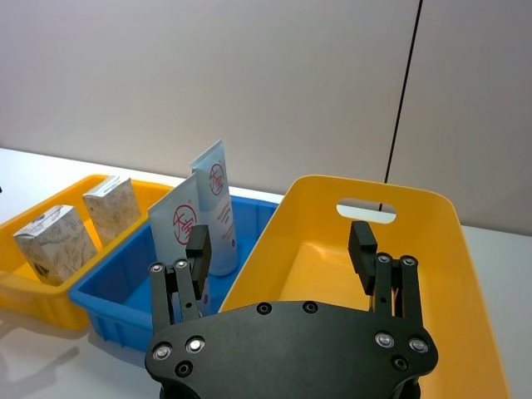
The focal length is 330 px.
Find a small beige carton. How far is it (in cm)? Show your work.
Position in the image: (110, 209)
Endpoints: (90, 218), (136, 199)
Size in pixels = √((136 - 90)² + (218 - 199)²) = 50 px
Real size ≈ 6.6 cm
Distance = focal length · real size / size in pixels = 330 · 6.6 / 50 = 43.6 cm
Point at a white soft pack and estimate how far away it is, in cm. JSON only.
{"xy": [54, 239], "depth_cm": 35.7}
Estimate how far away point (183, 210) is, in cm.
30.2
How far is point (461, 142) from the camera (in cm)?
47.2
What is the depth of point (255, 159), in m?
0.608
